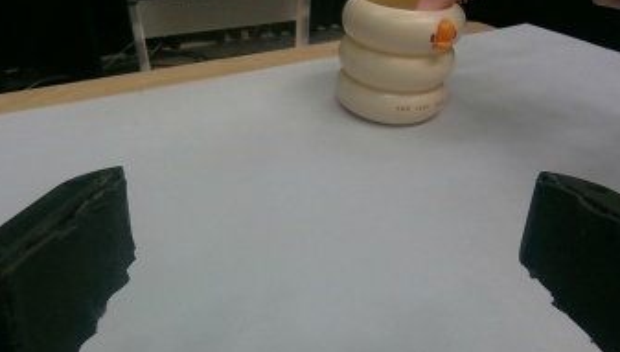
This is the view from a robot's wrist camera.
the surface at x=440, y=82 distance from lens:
348 millimetres
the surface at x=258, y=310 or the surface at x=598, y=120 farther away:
the surface at x=598, y=120
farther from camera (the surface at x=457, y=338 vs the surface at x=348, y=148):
the surface at x=348, y=148
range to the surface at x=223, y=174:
294 millimetres
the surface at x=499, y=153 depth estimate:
337 millimetres
